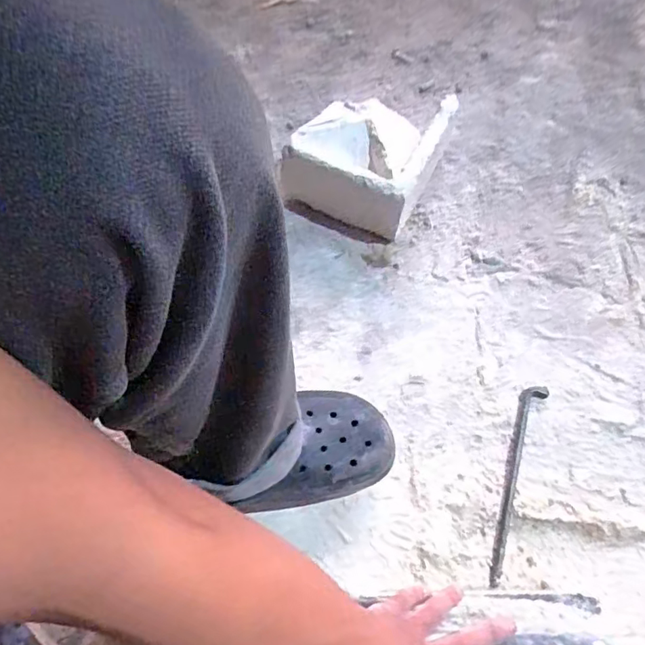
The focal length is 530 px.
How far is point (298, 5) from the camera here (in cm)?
98.3

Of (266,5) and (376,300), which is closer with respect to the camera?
(376,300)

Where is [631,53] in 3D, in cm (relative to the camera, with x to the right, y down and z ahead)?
(54.3, -47.2, 93.4)

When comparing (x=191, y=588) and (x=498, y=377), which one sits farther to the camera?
(x=498, y=377)

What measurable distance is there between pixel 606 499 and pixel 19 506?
63.8 cm

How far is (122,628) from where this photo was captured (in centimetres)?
17.7

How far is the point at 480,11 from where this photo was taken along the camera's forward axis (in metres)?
0.978

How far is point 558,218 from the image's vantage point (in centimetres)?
79.2

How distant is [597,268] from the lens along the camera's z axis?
748 mm

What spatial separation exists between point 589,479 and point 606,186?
1.505 ft

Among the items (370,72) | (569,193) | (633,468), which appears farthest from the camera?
(370,72)

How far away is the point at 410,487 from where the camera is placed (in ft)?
2.002

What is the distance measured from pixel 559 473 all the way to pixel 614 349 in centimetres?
18.9

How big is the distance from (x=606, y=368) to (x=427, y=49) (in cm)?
62.2

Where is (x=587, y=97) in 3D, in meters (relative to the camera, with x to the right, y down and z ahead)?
(0.443, -0.376, 0.889)

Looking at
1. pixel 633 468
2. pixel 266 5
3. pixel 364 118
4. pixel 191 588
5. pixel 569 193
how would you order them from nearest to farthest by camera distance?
pixel 191 588 → pixel 633 468 → pixel 364 118 → pixel 569 193 → pixel 266 5

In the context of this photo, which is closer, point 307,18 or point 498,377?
point 498,377

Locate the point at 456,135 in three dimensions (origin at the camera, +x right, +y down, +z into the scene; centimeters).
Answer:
(21.3, -29.5, 84.2)

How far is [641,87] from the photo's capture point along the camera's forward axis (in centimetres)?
90.5

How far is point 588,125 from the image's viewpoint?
0.868 m

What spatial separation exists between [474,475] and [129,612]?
515mm

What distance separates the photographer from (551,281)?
0.735 metres

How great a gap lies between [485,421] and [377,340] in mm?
163
